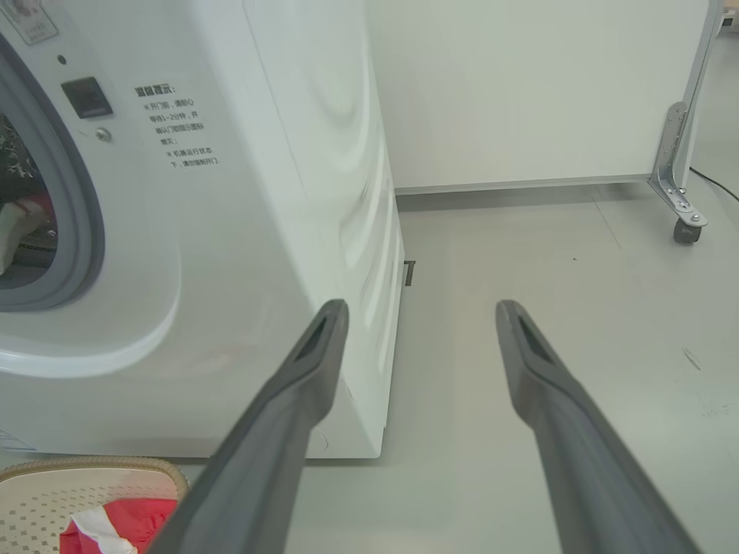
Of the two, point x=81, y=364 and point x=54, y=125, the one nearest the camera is point x=54, y=125.
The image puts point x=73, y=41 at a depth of 21.9 cm.
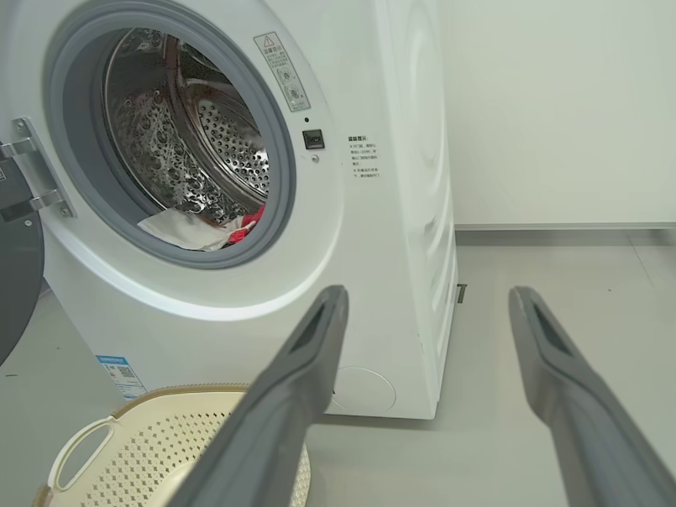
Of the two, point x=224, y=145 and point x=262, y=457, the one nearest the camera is point x=262, y=457.
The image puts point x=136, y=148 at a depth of 84.9 cm.
